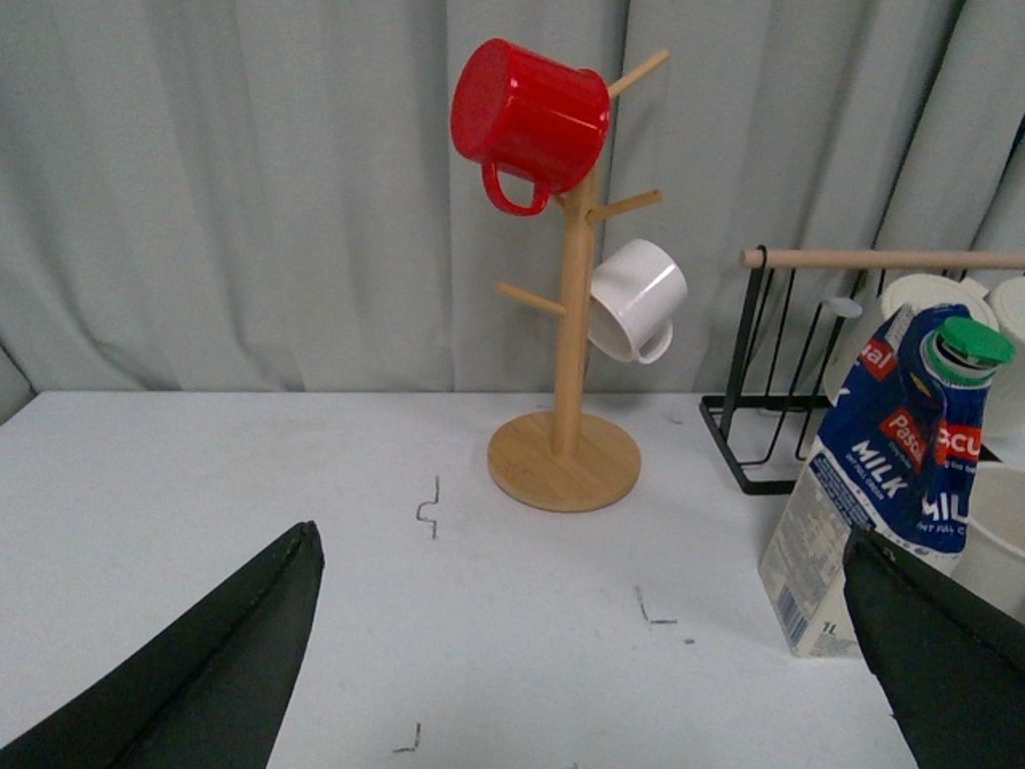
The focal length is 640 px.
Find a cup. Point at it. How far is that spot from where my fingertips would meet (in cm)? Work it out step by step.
Where the fingertips would meet: at (568, 529), depth: about 10.2 cm
Cup: at (638, 284), depth: about 45.9 cm
Ahead = object depth - fingertip depth = 45.9 - 10.2 = 35.7 cm
Right of the fingertips: about 8.1 cm
Down from the fingertips: about -10.0 cm
Total distance = sqrt(ahead^2 + right^2 + down^2) = sqrt(35.7^2 + 8.1^2 + (-10.0)^2) = 37.9 cm
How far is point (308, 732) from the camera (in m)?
0.33
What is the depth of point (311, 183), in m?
0.48
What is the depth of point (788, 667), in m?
0.37
